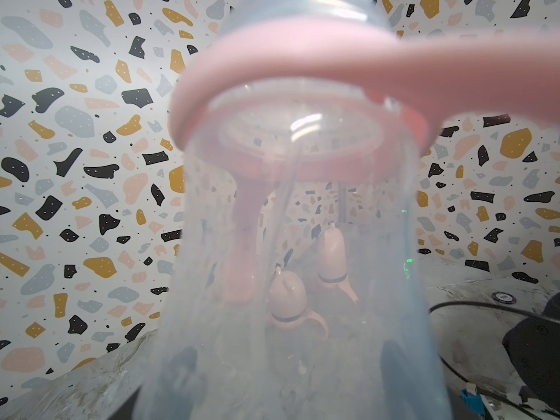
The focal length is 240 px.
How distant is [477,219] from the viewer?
0.662 meters

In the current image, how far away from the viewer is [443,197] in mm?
717

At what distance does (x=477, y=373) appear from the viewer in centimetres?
36.9

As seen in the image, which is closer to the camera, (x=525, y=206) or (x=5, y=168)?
(x=5, y=168)

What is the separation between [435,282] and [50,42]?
95.9cm

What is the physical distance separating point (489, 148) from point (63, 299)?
106.2cm

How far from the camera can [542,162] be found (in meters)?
0.548

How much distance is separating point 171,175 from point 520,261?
36.60 inches

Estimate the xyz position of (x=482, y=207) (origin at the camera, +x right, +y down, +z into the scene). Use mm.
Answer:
(567, -7, 648)

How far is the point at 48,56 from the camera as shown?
0.443 meters

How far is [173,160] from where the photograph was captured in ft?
1.926

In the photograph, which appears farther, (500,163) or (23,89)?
(500,163)

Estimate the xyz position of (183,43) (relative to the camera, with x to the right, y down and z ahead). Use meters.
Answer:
(-0.231, -0.371, 0.578)

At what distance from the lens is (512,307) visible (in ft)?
1.604

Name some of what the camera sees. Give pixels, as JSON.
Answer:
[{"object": "bottle", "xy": [297, 272]}]

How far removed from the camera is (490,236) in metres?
0.646

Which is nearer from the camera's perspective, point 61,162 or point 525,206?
point 61,162

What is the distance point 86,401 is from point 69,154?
0.434 meters
